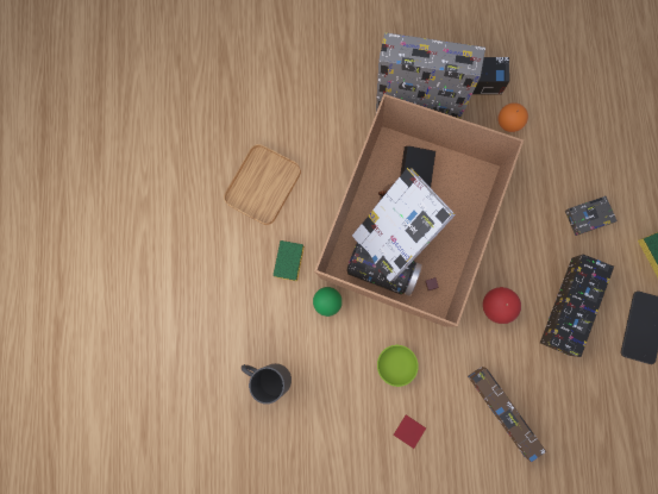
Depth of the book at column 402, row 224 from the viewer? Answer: The camera is 107.4 cm from the book at column 402, row 224.
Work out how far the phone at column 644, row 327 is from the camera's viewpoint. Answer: It's about 114.3 cm away.
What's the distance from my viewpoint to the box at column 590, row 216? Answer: About 117.0 cm from the camera.
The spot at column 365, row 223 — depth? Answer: The camera is 113.1 cm from the spot at column 365, row 223.
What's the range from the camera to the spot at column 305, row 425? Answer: Roughly 116.6 cm from the viewpoint.
